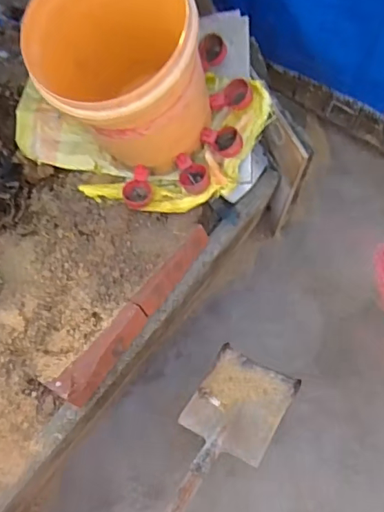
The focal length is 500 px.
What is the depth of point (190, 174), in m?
1.045
